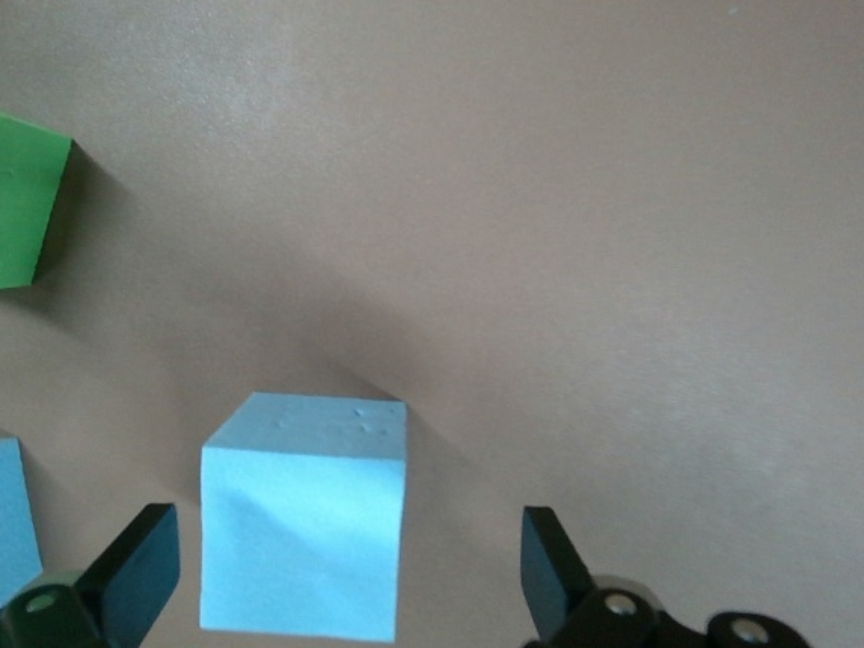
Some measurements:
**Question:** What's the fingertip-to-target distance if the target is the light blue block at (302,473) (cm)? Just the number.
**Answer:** 2.3

